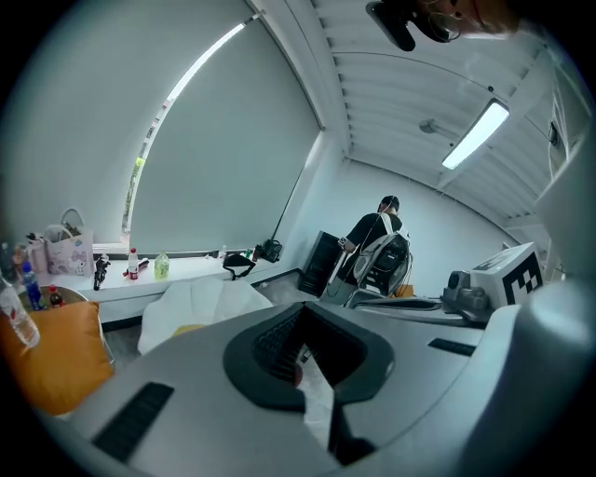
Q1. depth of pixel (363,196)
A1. 2.62 m.

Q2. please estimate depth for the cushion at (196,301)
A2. 0.76 m.

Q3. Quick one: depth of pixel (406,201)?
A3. 2.30 m.

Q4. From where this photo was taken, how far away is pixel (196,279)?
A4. 0.85 m.

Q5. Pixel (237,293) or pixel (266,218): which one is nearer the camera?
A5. Pixel (237,293).

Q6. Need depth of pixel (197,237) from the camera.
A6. 1.03 m.

